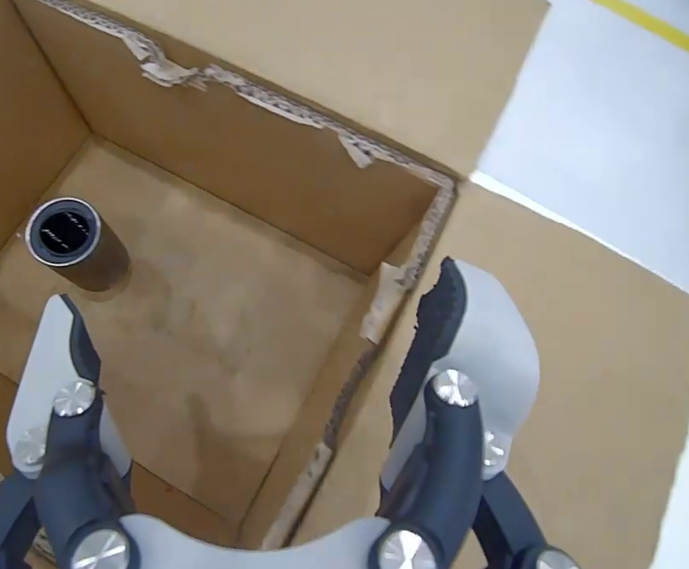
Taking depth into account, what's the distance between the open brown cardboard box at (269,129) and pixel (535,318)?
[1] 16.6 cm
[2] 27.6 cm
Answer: 1
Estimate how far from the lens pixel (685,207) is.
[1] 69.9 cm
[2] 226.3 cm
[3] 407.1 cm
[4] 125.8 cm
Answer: 4
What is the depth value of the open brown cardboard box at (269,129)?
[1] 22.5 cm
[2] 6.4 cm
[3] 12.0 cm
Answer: 1
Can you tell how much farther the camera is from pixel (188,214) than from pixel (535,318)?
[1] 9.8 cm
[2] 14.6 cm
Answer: 2
